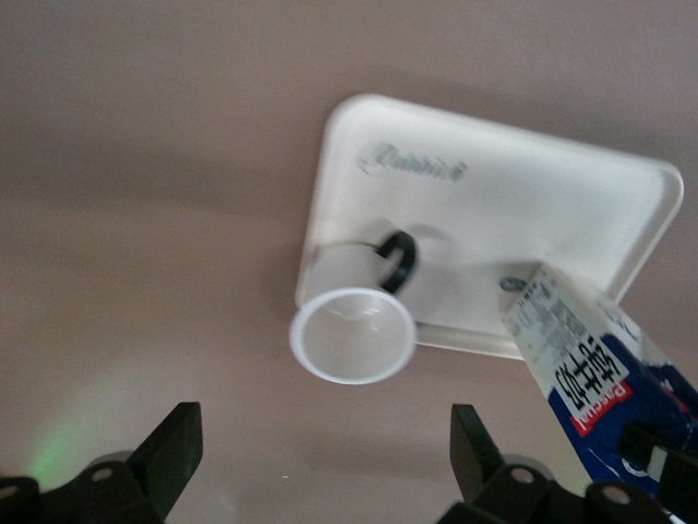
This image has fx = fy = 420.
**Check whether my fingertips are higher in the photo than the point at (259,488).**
Yes.

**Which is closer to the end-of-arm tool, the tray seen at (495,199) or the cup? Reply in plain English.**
It's the cup.

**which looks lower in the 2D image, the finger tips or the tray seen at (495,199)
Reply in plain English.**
In the 2D image, the finger tips appear lower than the tray seen at (495,199).

